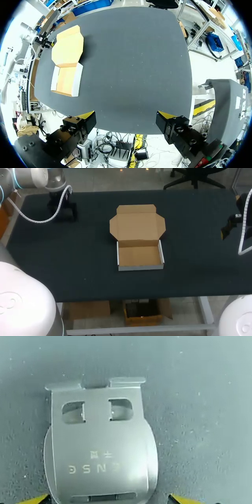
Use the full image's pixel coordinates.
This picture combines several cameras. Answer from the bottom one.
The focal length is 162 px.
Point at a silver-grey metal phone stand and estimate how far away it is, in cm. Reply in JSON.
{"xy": [101, 459], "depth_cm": 9.9}
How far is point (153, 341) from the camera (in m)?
0.123
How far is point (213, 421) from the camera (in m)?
0.123
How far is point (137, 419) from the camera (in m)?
0.102
